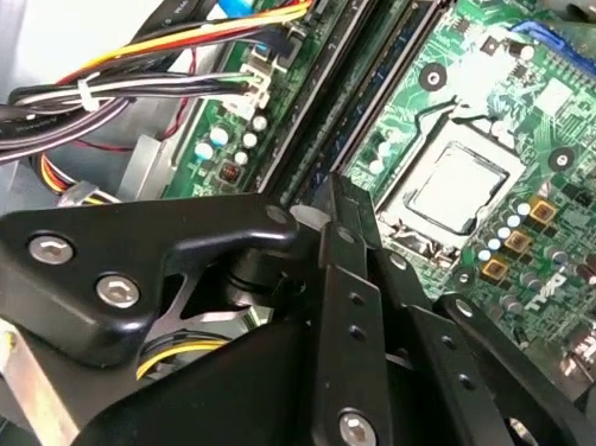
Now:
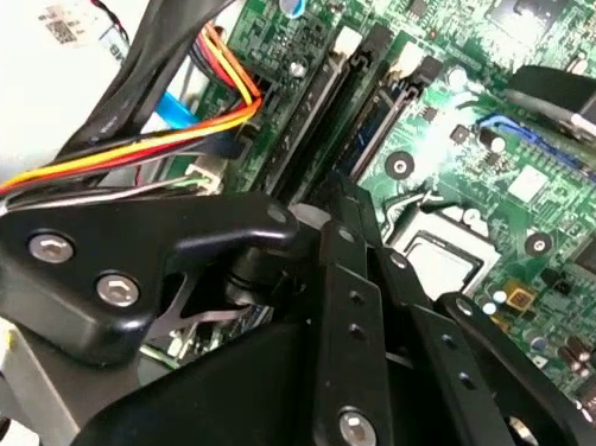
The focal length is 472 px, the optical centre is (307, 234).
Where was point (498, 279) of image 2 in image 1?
[521, 194]
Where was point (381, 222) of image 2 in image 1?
[413, 136]
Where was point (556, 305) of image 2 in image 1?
[576, 221]
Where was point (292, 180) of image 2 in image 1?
[331, 94]
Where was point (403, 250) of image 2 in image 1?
[433, 161]
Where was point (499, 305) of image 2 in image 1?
[523, 218]
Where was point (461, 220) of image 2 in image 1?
[489, 131]
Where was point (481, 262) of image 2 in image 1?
[507, 175]
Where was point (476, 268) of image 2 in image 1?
[502, 180]
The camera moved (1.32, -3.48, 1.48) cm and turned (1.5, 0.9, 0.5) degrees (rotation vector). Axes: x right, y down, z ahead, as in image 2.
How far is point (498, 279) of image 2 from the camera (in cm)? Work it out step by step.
Match in image 1: (521, 194)
Lens distortion: small
Corrected for the turn = (521, 194) rotated by (-1.5, -0.9, -0.5) degrees = (511, 205)
Disparity in y = 205 - 279 = -74 px
Pixels from centre = 205 - 234 = -29 px
Depth = (focal length * move down - pixels from centre * move ahead) / disparity = (472 * (-3.48) - (-29) * 1.48) / (-74) = (-1642.56 - (-42.92)) / (-74) = -1599.64 / (-74) = 21.6 cm
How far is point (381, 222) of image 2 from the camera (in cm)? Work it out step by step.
Match in image 1: (413, 136)
Lens distortion: small
Corrected for the turn = (413, 136) rotated by (-1.5, -0.9, -0.5) degrees = (404, 148)
Disparity in y = 148 - 222 = -74 px
Pixels from centre = 148 - 234 = -86 px
Depth = (focal length * move down - pixels from centre * move ahead) / disparity = (472 * (-3.48) - (-86) * 1.48) / (-74) = (-1642.56 - (-127.28)) / (-74) = -1515.28 / (-74) = 20.5 cm
